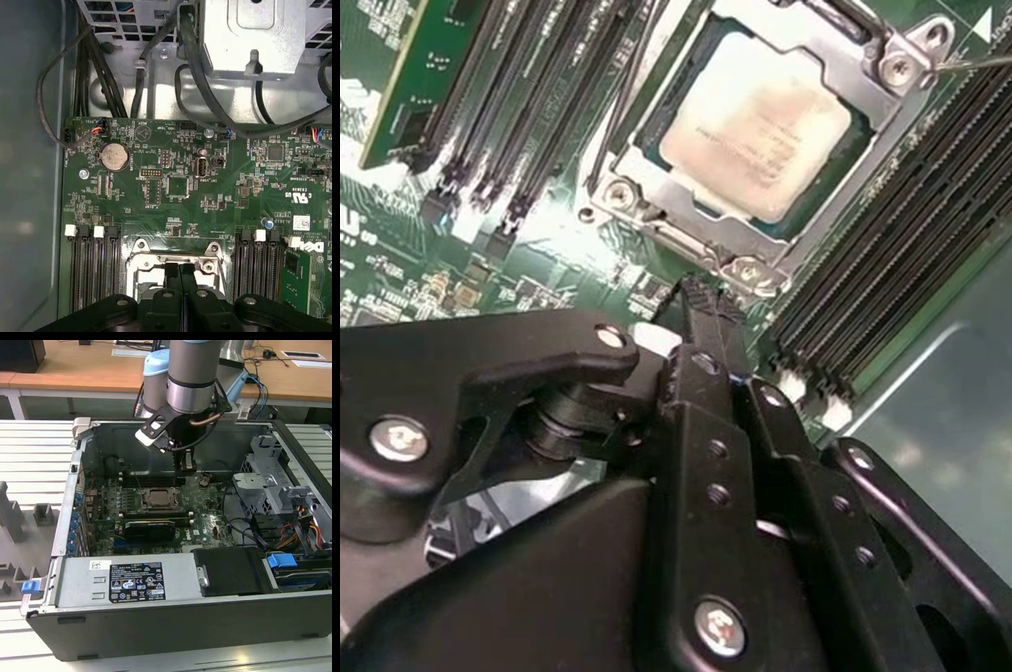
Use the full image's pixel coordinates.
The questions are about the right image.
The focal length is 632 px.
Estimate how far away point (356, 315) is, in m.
0.21
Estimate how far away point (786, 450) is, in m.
0.11
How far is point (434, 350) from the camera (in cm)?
8.6
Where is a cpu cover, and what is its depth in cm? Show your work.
Pixel: (690, 230)
Edge pixels: (658, 59), (875, 171)
Size in the image = sqrt((875 - 658)**2 + (171 - 59)**2) = 244 px
True size ~ 7.1 cm
Distance from the camera = focal length * true size / size in the image = 632 * 7.1 / 244 = 18.4 cm
